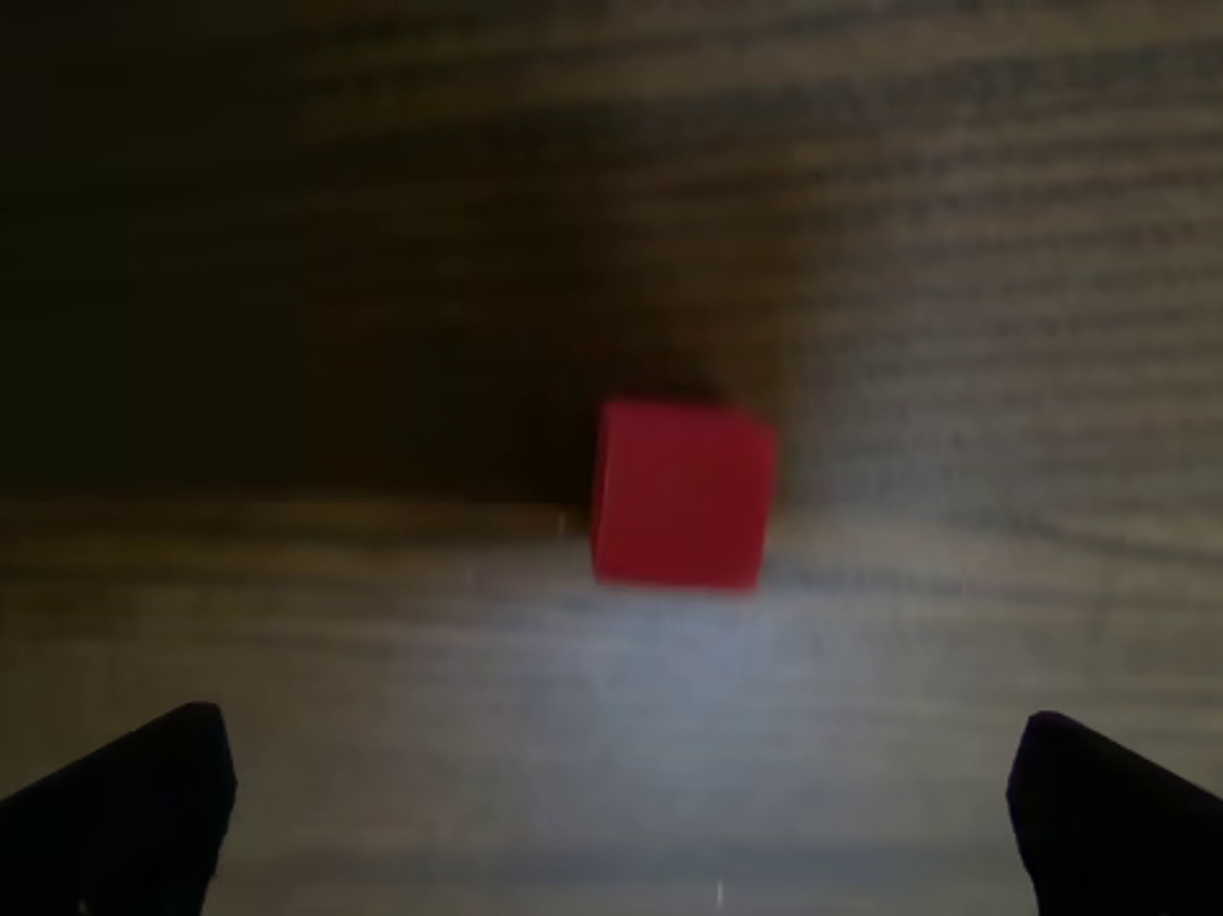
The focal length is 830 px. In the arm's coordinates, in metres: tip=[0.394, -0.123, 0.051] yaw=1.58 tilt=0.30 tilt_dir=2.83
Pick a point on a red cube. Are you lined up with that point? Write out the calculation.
Red cube: pixel (683, 493)
Spot straight below the gripper: (588, 583)
Offset right in the picture: about 0.013 m
Offset up in the picture: about 0.024 m
Picture right, in the arm's axes = (cos(yaw), sin(yaw)) = (cos(1.58), sin(1.58)) = (-0.009, 1.000)
Picture up, in the arm's axes = (-sin(yaw), cos(yaw)) = (-1.000, -0.009)
Move = offset right * picture right + offset up * picture up = 0.013 * (-0.009, 1.000) + 0.024 * (-1.000, -0.009) = (-0.024, 0.013) m
Target = tip + move = (0.394, -0.123) + (-0.024, 0.013) = (0.370, -0.110) m
Distance to move = sqrt((-0.024)^2 + 0.013^2) = 0.027 m
Lined up (within 0.02 m)? 0.027 >= 0.02, so no
